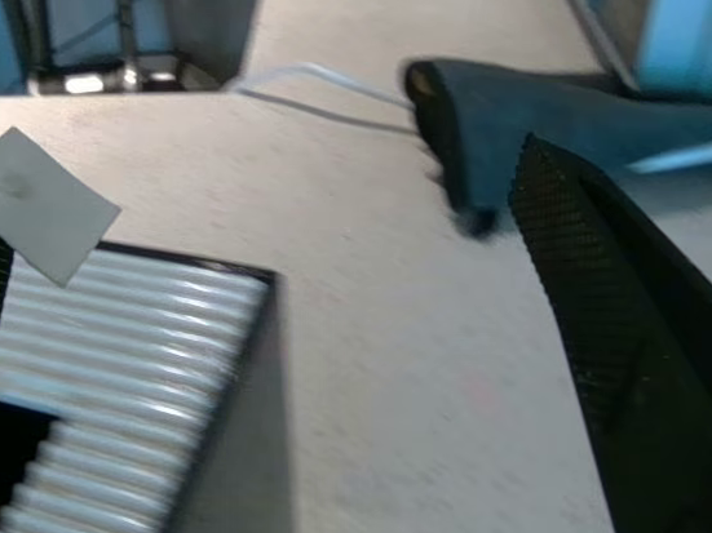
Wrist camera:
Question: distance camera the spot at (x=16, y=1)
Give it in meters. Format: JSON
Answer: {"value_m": 1.543}

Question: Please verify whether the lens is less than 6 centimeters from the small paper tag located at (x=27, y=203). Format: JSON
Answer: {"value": false}

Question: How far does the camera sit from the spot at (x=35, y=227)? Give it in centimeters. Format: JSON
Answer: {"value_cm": 10.2}

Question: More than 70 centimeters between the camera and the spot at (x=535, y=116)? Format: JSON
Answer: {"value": false}

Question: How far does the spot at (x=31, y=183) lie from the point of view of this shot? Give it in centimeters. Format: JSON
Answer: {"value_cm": 10.4}

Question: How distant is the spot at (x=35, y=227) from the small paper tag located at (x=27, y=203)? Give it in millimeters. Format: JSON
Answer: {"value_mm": 4}

